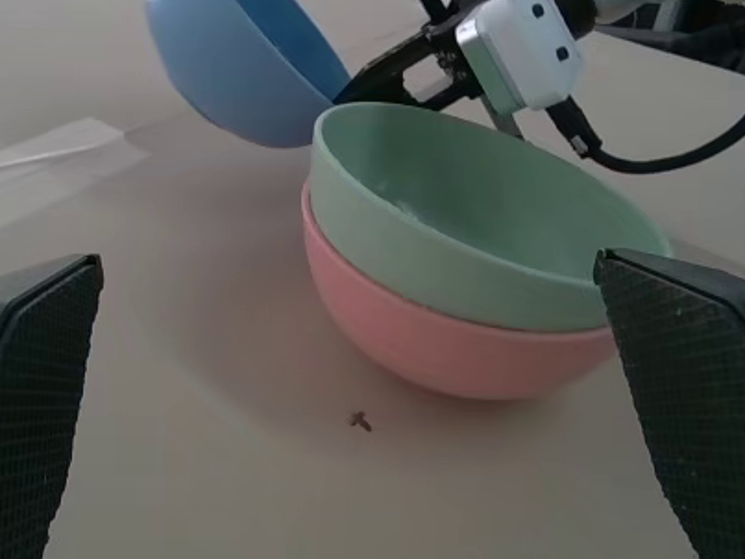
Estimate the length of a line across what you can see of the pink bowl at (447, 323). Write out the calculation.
True size ≈ 9.9 cm
Edge pixels: (308, 253), (564, 382)
Size in the image = √((564 - 308)² + (382 - 253)²) = 287 px
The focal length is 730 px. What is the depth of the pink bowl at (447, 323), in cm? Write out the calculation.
Distance from the camera = focal length · true size / size in the image = 730 · 9.9 / 287 = 25.2 cm
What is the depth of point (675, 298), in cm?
8.3
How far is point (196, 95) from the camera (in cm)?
33.1
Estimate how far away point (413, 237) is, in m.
0.228
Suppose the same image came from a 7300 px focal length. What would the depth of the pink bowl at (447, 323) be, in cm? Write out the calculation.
Distance from the camera = focal length · true size / size in the image = 7300 · 9.9 / 287 = 251.8 cm
